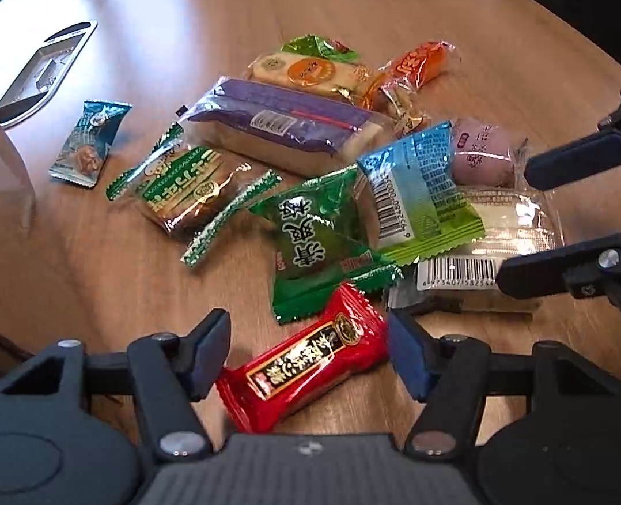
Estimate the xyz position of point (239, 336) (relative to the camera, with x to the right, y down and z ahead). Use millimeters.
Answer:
(-30, 36, 179)

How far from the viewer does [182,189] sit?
8.24 inches

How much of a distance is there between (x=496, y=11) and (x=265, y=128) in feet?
1.09

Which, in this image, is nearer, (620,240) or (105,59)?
(620,240)

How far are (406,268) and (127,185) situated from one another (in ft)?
0.50

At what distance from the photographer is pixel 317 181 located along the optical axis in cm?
19.0

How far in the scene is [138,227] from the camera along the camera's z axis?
22.2cm

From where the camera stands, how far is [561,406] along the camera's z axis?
65 millimetres

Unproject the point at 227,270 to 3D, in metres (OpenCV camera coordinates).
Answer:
(-0.039, 0.009, 0.201)

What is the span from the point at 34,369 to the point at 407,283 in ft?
0.45

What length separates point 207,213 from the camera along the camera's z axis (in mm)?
208

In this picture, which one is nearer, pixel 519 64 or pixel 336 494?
pixel 336 494

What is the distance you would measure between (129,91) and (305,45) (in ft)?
0.50

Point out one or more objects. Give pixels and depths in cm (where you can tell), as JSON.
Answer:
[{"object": "orange pack", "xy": [417, 61], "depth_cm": 27.4}, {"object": "blue-green pack", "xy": [412, 188], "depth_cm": 17.9}, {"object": "red snack bar", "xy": [308, 364], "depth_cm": 15.2}, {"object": "purple bar", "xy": [279, 124], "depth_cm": 22.2}, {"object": "metal cable hatch", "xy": [43, 72]}]

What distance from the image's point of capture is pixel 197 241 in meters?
0.20

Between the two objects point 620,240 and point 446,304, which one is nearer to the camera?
point 620,240

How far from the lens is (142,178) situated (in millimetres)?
216

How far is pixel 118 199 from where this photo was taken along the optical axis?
0.23 meters
